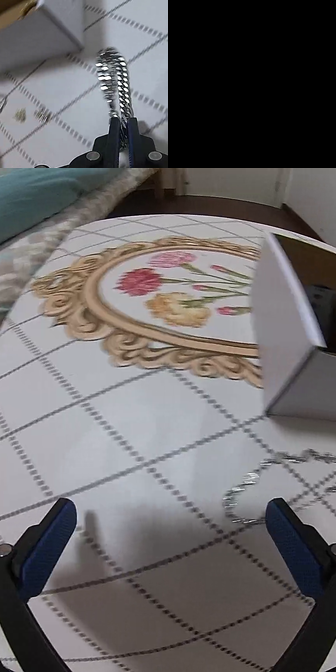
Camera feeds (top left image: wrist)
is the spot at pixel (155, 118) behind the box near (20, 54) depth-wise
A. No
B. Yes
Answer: A
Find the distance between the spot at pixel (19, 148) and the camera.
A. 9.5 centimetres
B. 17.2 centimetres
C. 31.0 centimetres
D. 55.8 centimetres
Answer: B
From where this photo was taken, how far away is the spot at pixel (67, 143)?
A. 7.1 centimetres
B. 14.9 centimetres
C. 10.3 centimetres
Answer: B
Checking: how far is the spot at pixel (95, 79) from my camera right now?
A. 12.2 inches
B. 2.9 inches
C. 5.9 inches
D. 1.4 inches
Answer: C
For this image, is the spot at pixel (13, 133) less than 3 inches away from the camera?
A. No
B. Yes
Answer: A
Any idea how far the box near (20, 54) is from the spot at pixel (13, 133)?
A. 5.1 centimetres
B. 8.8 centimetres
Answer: B
